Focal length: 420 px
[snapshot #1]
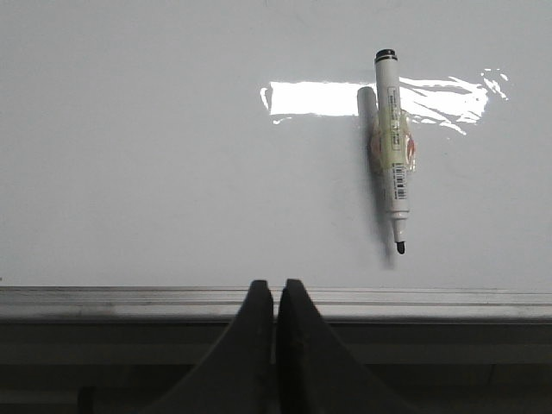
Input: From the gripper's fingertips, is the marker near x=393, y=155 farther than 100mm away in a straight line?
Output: yes
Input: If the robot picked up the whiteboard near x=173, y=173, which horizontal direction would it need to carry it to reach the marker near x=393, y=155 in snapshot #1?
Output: right
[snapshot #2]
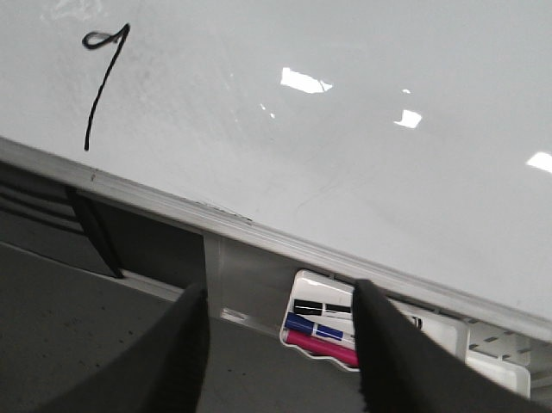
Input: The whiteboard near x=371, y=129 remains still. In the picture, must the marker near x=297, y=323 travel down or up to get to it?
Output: up
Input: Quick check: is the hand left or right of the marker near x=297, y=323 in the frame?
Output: left
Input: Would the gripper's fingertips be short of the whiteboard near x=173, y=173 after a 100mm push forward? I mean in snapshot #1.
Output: yes
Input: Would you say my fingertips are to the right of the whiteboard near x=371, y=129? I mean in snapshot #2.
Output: no
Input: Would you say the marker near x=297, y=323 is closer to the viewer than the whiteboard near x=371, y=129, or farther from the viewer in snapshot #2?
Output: farther
